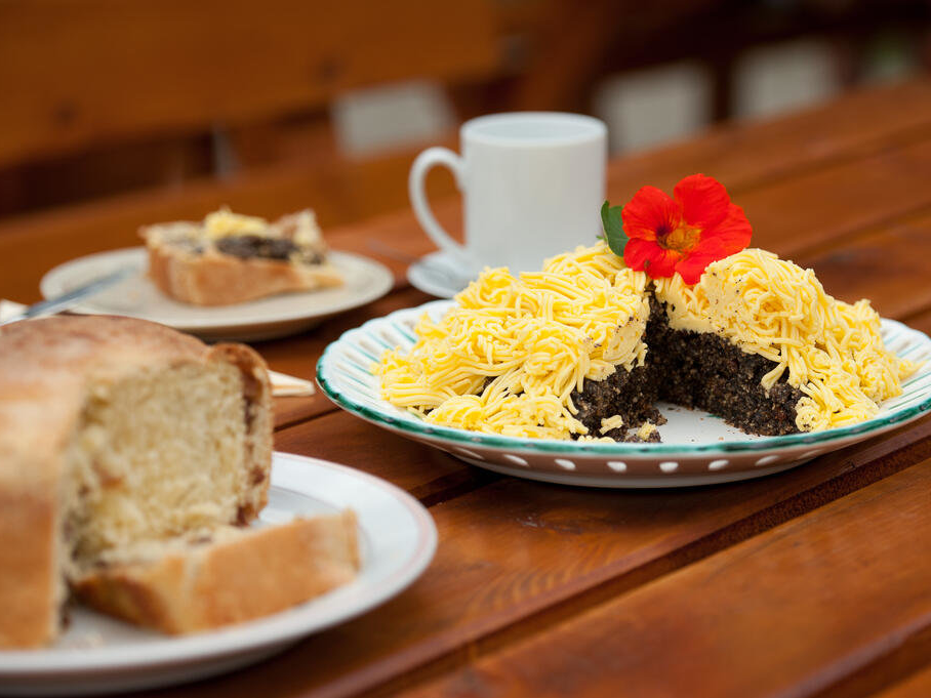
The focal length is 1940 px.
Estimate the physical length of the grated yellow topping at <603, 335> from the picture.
9.4 inches.
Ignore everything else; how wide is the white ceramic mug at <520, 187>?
3.5 inches.
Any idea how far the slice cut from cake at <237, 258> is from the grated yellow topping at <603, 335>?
12.5 inches.
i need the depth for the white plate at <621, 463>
31.7 inches.
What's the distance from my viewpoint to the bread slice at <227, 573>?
27.5 inches.
